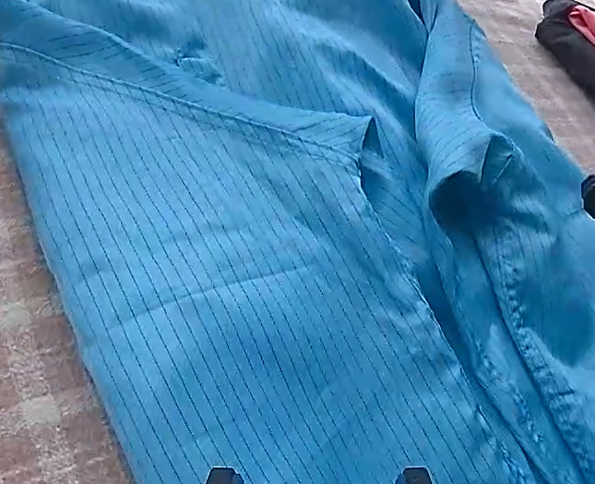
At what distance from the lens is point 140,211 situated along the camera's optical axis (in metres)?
0.208

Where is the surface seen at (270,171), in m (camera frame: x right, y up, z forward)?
(-0.011, 0.030, 0.237)

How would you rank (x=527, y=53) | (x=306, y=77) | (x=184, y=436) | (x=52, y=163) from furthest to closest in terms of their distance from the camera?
(x=527, y=53)
(x=306, y=77)
(x=52, y=163)
(x=184, y=436)

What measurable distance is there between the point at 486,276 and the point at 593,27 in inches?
14.10

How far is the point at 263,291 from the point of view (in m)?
0.209

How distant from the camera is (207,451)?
171 millimetres

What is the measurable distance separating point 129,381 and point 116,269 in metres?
0.041

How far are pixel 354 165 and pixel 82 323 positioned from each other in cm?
13.1

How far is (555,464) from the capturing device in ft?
0.716

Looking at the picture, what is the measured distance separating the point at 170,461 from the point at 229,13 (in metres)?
0.240

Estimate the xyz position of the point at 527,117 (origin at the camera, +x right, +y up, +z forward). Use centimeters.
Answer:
(14.6, 8.4, 33.8)

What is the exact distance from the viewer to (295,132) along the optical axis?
0.816ft

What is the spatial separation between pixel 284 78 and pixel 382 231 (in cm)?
10.6

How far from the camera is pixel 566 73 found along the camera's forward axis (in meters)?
0.472

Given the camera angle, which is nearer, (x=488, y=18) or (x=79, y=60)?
(x=79, y=60)

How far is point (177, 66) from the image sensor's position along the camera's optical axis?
277 millimetres

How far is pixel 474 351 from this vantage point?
0.230 metres

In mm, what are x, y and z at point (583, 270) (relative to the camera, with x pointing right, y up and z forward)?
(157, -11, 284)

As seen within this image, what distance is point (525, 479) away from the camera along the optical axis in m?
0.205

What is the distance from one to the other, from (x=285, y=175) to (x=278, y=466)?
11.9 centimetres

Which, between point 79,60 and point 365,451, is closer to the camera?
point 365,451

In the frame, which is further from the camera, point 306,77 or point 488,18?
point 488,18

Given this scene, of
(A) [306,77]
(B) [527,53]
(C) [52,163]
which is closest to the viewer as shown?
(C) [52,163]
